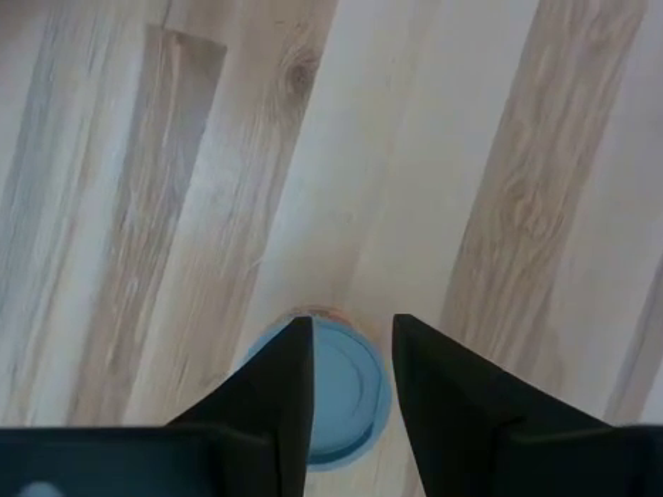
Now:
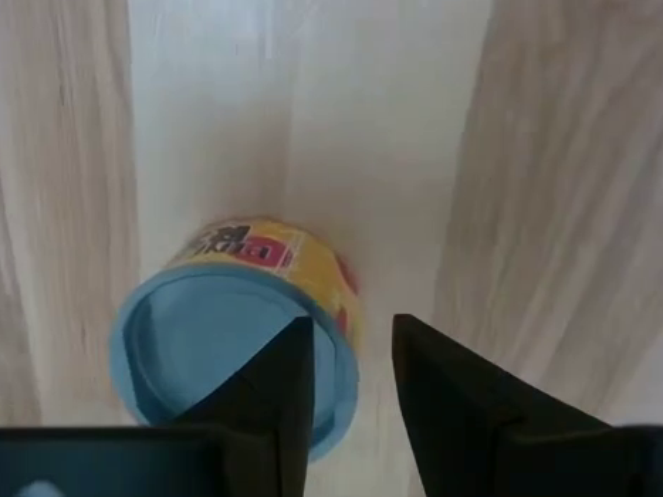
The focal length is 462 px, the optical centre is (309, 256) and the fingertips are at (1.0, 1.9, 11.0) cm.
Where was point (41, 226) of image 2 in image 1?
[181, 297]
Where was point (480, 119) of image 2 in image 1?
[459, 272]
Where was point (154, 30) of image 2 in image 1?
[294, 201]
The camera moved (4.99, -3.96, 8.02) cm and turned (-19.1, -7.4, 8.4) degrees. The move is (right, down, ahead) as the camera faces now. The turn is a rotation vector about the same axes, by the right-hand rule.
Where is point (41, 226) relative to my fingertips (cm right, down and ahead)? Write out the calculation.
Same point in image 1: (181, 297)
Lens distortion: small
With the camera's turn undone = (181, 297) rotated by (19.1, 7.4, -8.4) degrees = (238, 156)
Disparity in x = 238 - 41 = 197 px
Pixels from centre = 238 - 309 = -71 px
Depth = (focal length * move right - pixels from centre * move ahead) / disparity = (462 * 4.99 - (-71) * 8.02) / 197 = (2305.38 - (-569.42)) / 197 = 2874.8 / 197 = 14.6 cm
Right of the camera = (x - centre x) * depth / focal length = (41 - 309) * 14.6 / 462 = -8.5 cm
Down from the camera = (y - centre y) * depth / focal length = (226 - 256) * 14.6 / 462 = -0.9 cm
Offset = (right, down, depth) - fingertips = (-8.5, -0.9, 14.6) - (1.0, 1.9, 11.0) = (-9.5, -2.8, 3.6) cm
Is that point where the fingertips would close? no
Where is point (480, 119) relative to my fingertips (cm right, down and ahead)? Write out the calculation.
Same point in image 1: (459, 272)
Lens distortion: small
With the camera's turn undone = (459, 272) rotated by (19.1, 7.4, -8.4) degrees = (528, 80)
Disparity in x = 528 - 480 = 48 px
Pixels from centre = 528 - 309 = 219 px
Depth = (focal length * move right - pixels from centre * move ahead) / disparity = (462 * 4.99 - 219 * 8.02) / 48 = (2305.38 - 1756.38) / 48 = 549 / 48 = 11.4 cm
Right of the camera = (x - centre x) * depth / focal length = (480 - 309) * 11.4 / 462 = 4.2 cm
Down from the camera = (y - centre y) * depth / focal length = (119 - 256) * 11.4 / 462 = -3.4 cm
Offset = (right, down, depth) - fingertips = (4.2, -3.4, 11.4) - (1.0, 1.9, 11.0) = (3.2, -5.3, 0.4) cm
Is that point where the fingertips would close? no
